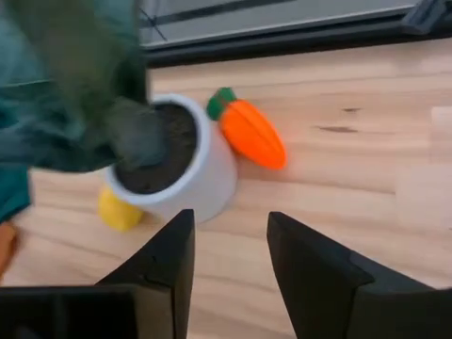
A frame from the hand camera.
If the camera panned right, would the small yellow fruit at (x=121, y=215)'s distance from the centre of the view grow? Yes.
Which way should the small yellow fruit at (x=121, y=215) slide to get closer to the centre of the photo, left or right? Right.
